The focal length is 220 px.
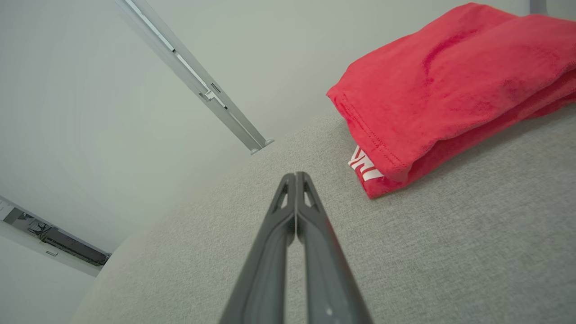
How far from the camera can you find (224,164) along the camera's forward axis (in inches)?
34.73

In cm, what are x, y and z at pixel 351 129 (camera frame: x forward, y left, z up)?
(22.1, -6.4, 3.1)

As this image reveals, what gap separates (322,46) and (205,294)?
67.0 centimetres

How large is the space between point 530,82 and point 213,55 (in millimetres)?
700

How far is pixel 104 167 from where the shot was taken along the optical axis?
2.858 ft

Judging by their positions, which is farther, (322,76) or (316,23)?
(322,76)

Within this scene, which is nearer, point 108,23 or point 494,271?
point 494,271

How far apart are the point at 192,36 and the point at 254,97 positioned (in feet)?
0.80

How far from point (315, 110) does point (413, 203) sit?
24.22 inches

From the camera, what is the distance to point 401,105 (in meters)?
0.20

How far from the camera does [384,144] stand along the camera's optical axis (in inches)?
7.70

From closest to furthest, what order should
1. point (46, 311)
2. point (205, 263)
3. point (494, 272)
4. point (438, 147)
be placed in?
point (494, 272) → point (438, 147) → point (205, 263) → point (46, 311)

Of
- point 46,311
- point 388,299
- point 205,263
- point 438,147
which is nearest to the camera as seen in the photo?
point 388,299

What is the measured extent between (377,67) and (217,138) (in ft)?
2.22

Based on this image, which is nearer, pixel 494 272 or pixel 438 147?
pixel 494 272

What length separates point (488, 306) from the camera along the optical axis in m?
0.12

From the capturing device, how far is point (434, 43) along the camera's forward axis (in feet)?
0.72

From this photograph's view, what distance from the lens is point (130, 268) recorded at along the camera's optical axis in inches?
17.32

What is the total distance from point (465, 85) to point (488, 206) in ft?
0.32

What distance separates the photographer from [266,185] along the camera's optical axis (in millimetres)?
346

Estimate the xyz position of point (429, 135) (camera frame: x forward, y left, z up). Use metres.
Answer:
(0.170, -0.110, 0.019)

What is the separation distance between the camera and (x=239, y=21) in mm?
617

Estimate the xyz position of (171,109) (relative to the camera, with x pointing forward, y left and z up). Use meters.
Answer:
(0.754, 0.397, 0.173)
